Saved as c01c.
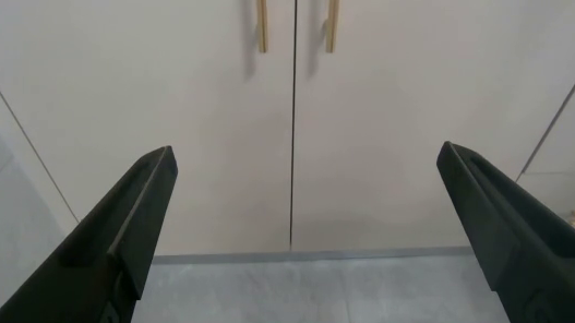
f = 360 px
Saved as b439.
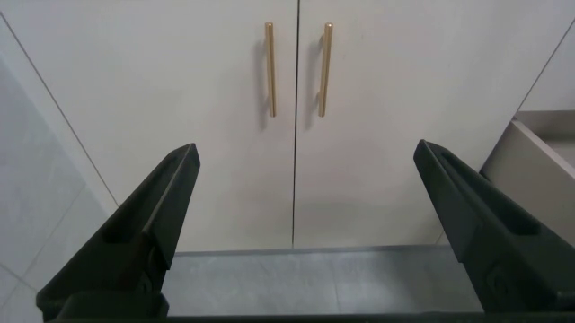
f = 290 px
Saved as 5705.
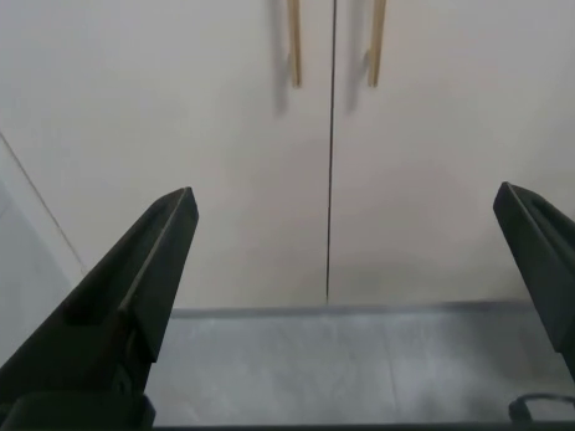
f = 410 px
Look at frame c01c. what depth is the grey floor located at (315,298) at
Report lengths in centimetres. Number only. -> 74.4
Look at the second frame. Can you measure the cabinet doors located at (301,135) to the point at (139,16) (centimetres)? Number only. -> 30.4
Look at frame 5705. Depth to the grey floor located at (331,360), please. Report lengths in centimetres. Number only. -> 75.3
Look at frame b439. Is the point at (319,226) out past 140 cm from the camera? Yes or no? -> No
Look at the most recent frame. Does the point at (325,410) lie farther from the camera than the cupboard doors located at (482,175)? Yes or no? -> Yes
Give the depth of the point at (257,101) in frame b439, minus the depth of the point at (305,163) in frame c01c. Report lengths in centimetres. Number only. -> -9.1
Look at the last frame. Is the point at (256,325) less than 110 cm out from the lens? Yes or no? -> Yes
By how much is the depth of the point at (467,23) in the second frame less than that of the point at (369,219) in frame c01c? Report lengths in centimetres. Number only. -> 28.5
